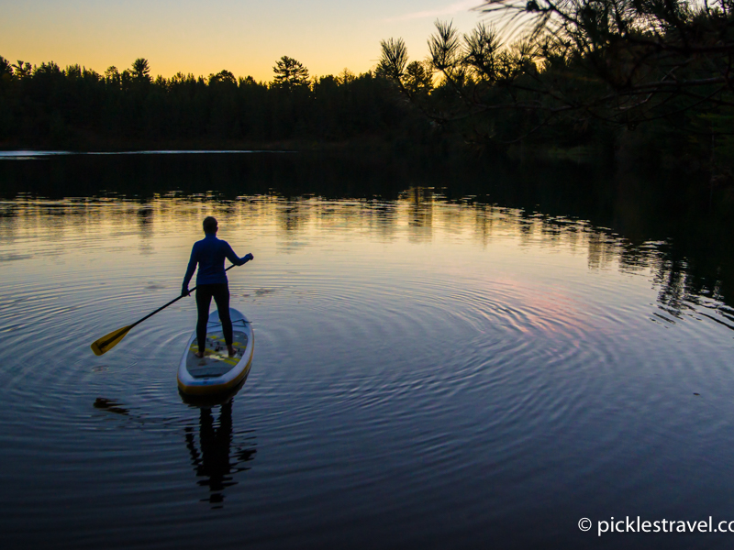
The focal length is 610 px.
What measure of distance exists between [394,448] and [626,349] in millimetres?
5014

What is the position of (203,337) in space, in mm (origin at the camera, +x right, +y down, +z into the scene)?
(-2308, 886, 8640)

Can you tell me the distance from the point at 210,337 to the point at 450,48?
5.52 metres

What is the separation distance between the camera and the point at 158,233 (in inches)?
826

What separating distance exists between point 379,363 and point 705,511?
455cm

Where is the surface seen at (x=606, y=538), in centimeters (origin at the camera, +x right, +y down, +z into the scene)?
(205, 225, 526)

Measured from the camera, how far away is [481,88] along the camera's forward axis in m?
6.45

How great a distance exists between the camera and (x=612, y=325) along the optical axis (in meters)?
11.1

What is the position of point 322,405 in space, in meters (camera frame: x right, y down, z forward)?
(-0.55, 1.62, 7.62)

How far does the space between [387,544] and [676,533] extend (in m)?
2.52

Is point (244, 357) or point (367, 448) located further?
point (244, 357)

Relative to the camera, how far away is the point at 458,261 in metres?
16.5

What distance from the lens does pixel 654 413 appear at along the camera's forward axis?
7.56 m

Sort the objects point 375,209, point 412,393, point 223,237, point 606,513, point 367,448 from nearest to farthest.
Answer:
point 606,513 → point 367,448 → point 412,393 → point 223,237 → point 375,209

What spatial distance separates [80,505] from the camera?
558cm

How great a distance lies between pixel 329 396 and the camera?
7886mm

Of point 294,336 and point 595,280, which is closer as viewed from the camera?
point 294,336

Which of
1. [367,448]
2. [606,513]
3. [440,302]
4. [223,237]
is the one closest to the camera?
[606,513]

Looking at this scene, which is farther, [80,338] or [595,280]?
[595,280]

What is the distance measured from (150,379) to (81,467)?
7.27 ft

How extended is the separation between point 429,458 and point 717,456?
3.07 m

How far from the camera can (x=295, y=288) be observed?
44.2ft

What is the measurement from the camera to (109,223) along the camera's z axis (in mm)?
23087
